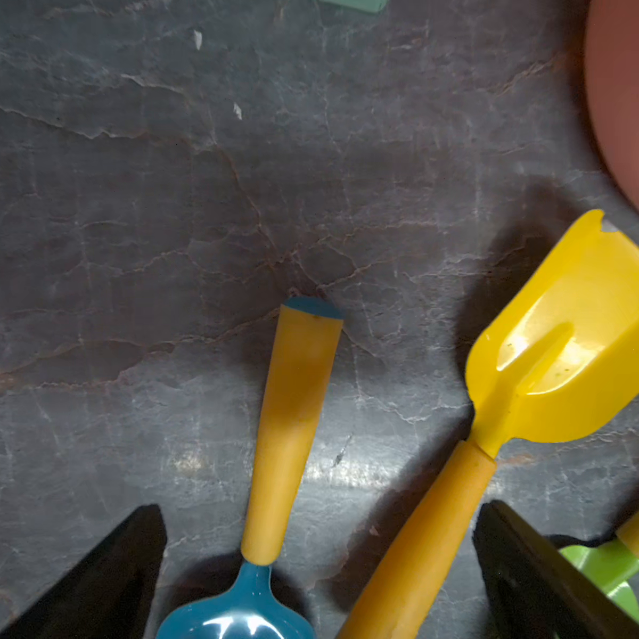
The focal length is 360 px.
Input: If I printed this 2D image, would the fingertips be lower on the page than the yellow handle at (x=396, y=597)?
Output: no
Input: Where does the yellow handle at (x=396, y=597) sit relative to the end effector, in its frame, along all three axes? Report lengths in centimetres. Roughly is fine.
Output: 3 cm to the right; 7 cm down; 2 cm forward
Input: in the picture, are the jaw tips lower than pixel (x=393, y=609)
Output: no
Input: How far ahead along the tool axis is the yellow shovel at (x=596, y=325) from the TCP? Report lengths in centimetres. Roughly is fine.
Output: 7 cm
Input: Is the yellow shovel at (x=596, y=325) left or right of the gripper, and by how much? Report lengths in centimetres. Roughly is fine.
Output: 12 cm to the right
